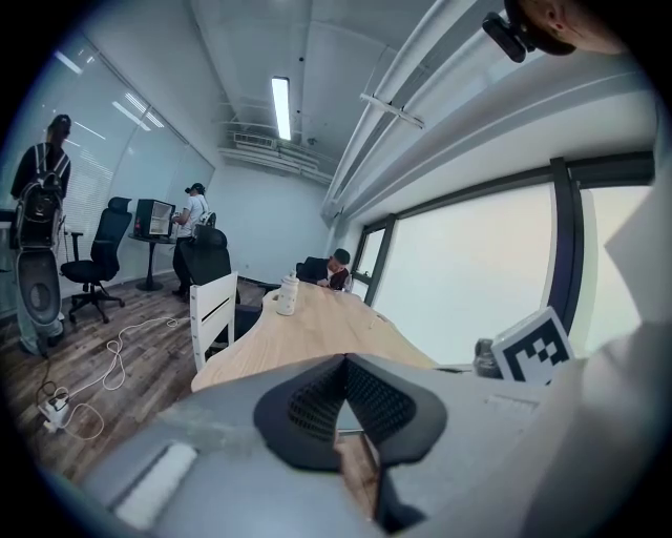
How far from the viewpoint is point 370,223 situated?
242.6 cm

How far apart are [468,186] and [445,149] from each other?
0.297 m

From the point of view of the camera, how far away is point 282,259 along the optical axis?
343.2cm

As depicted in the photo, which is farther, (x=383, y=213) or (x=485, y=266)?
(x=383, y=213)

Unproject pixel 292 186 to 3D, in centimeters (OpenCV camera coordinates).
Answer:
(-107.6, -193.9, 327.9)

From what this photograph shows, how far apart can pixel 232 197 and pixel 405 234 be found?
3656 mm

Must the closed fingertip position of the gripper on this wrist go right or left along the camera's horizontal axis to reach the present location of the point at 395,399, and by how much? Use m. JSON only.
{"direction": "right", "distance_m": 0.018}

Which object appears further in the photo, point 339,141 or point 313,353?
point 339,141

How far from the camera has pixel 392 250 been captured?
5.920 ft

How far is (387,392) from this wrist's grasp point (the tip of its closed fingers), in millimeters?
50

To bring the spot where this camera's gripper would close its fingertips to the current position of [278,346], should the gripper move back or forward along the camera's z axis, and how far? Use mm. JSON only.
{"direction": "forward", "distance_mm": 313}

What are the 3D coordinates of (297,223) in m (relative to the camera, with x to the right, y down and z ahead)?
(-0.944, -1.084, 3.415)

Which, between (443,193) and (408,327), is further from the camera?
(408,327)

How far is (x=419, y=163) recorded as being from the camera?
3.248 ft

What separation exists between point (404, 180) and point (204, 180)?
3819 millimetres

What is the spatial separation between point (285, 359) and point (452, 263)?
1154mm

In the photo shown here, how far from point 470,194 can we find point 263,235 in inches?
140.51

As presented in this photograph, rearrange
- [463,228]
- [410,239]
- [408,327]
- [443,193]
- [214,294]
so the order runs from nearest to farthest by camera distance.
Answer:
1. [214,294]
2. [463,228]
3. [443,193]
4. [408,327]
5. [410,239]

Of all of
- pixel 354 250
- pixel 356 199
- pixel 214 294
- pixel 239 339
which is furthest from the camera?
pixel 354 250

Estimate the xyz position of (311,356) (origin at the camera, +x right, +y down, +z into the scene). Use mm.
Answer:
(-82, 247, 421)

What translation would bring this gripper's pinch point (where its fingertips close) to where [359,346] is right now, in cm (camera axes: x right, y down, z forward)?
(6.7, 22.8, 44.8)

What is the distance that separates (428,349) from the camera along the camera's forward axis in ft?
3.216

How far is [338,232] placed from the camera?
3075 millimetres

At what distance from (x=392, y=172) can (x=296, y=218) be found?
254.8 cm

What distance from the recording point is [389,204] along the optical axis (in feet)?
5.169

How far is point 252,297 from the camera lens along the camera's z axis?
2483 millimetres

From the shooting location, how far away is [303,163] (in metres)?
2.851
